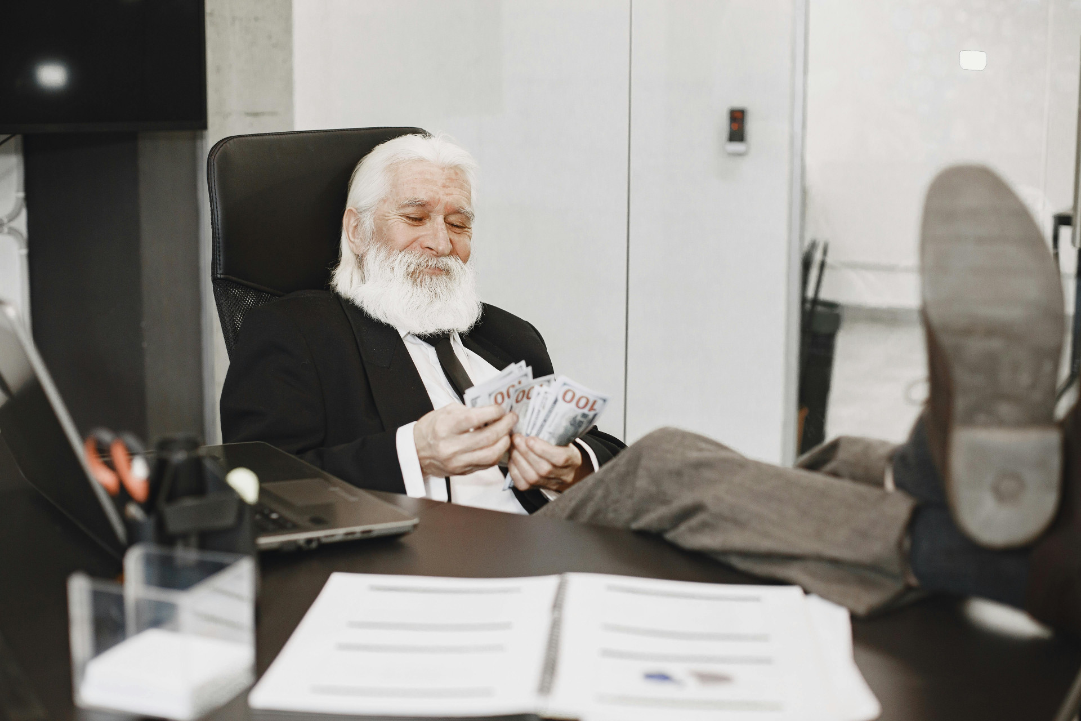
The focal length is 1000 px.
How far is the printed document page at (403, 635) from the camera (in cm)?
76.2
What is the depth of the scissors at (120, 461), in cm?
81.4
